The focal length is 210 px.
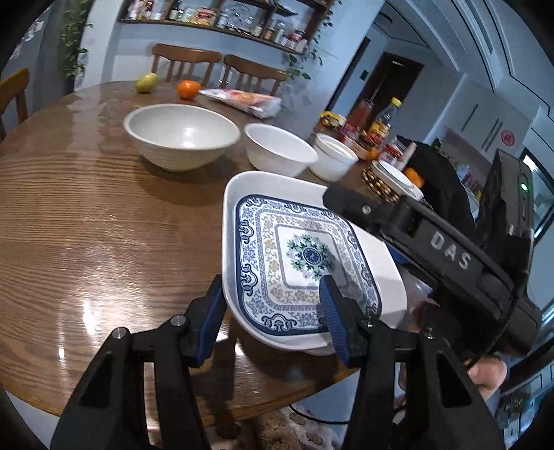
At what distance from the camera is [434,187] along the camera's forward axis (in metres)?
0.574

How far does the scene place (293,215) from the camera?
0.602 feet

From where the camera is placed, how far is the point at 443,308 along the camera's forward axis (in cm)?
9.0

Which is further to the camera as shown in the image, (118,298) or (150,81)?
(150,81)

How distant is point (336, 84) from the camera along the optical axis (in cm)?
140.3

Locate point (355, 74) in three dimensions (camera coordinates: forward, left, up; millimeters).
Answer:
(2610, -1250, 2431)

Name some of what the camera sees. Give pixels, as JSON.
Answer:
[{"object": "wooden table", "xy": [86, 225]}]

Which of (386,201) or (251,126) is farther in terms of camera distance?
(386,201)

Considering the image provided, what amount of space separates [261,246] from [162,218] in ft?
0.331

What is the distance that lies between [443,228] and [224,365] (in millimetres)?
141

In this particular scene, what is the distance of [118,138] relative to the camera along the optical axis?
8.95 inches

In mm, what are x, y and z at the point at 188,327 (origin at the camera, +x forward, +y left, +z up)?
(72, 36, -40)

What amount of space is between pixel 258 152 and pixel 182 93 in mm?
346

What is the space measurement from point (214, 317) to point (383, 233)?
0.079m

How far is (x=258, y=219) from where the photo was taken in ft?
0.535

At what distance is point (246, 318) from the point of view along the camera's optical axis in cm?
10.9

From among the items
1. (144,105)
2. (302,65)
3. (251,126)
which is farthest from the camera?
(302,65)

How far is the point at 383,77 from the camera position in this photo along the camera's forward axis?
2584 mm
